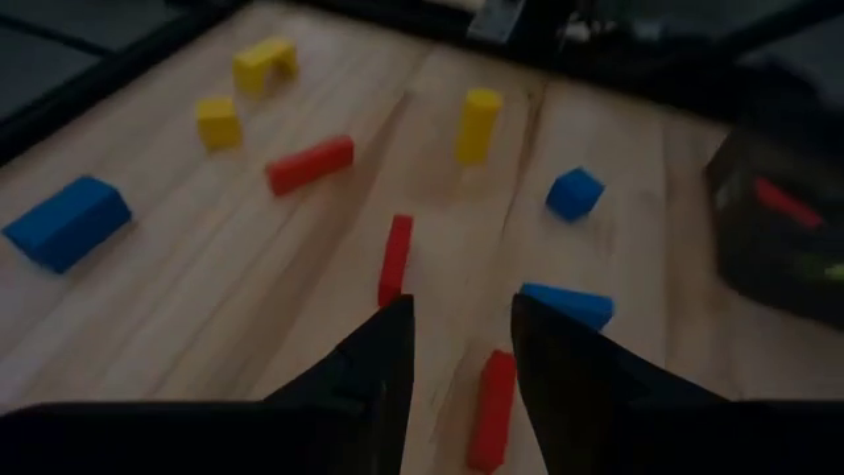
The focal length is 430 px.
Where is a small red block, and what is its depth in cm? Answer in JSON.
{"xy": [488, 446], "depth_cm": 22.1}
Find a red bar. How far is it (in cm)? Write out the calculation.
Position in the image: (297, 169)
Edges: (269, 182), (353, 145)
Apparent span = sqrt((353 - 269)^2 + (182 - 145)^2) = 92 px
True span ≈ 7.5 cm
Depth = focal length * true span / apparent span = 430 * 7.5 / 92 = 35.1 cm
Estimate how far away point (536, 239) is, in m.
0.35
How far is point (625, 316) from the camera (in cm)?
31.4
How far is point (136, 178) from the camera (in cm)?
34.2
